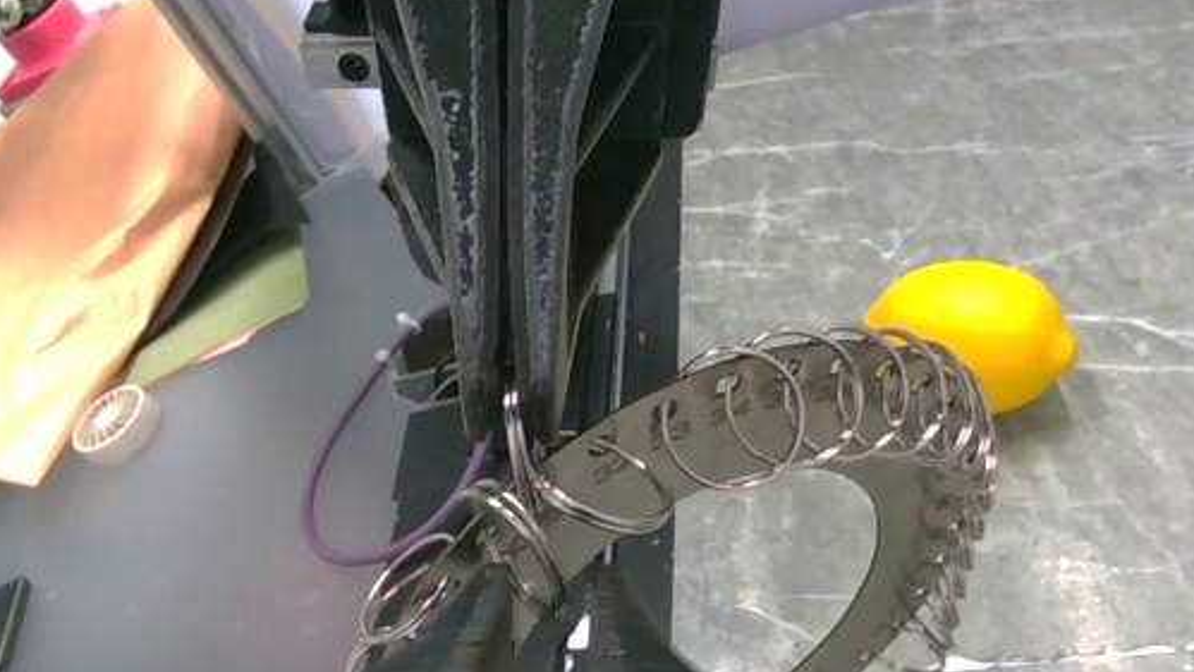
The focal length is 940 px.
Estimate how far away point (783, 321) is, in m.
0.509
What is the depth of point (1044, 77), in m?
0.549
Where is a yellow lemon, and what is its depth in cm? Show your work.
Location: (989, 312)
Edges: (911, 273), (1058, 375)
Size in pixels = √((1058 - 911)² + (375 - 273)²) = 179 px
Real size ≈ 7.5 cm
Depth = focal length · real size / size in pixels = 940 · 7.5 / 179 = 39.4 cm
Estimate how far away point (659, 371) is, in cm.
52.5
